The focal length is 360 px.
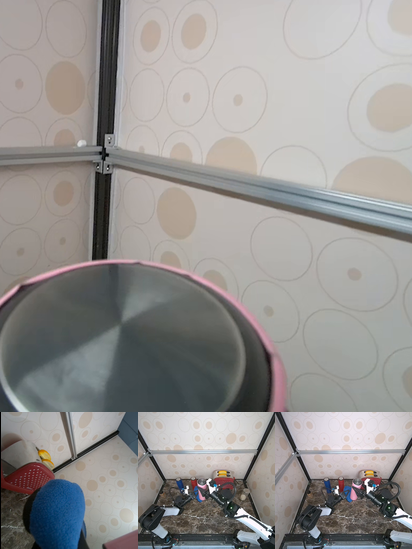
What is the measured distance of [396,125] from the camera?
54.3 centimetres

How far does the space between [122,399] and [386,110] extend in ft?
1.849

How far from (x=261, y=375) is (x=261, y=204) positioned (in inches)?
23.29

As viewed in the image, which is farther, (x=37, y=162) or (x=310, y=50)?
(x=37, y=162)

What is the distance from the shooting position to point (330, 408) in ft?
2.124

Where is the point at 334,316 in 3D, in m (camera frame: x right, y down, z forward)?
(0.188, 0.160, 0.623)

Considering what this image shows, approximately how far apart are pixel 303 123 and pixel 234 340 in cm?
56.2

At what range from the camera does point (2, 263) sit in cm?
68.7

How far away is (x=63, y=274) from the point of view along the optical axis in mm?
84

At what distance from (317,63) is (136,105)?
1.224 feet

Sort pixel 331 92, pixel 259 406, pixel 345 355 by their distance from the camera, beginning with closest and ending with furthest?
1. pixel 259 406
2. pixel 331 92
3. pixel 345 355

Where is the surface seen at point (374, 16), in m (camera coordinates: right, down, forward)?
(0.212, -0.234, 0.538)

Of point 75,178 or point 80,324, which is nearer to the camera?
point 80,324

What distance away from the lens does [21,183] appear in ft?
2.243

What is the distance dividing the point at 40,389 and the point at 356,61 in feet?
1.930

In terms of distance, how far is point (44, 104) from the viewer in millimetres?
694

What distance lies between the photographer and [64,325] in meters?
0.071

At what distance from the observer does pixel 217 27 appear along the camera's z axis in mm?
658

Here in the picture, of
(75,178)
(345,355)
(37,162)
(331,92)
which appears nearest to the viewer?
(331,92)

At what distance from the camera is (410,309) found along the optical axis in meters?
0.568

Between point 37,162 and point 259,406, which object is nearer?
point 259,406

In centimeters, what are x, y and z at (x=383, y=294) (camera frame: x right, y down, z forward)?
(23.8, 11.6, 58.3)

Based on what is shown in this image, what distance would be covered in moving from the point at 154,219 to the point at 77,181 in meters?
0.206
